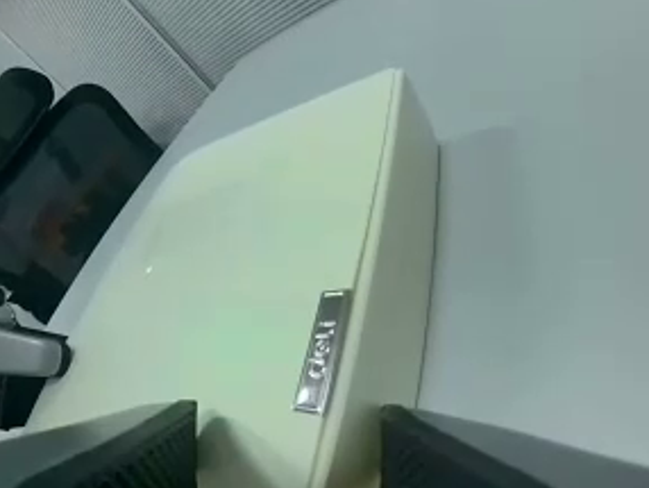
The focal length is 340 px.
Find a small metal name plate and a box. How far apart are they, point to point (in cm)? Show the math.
Small metal name plate: at (325, 352), depth ≈ 9.7 cm
Box: at (243, 334), depth ≈ 11.1 cm
Difference across the image ≈ 2.6 cm
Depth difference = 11.1 - 9.7 = 1.4 cm
Distance = √(difference across the image² + depth difference²) = √(2.6² + 1.4²) = 3.0 cm
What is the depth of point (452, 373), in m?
0.121
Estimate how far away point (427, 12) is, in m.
0.318
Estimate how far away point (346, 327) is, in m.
0.098
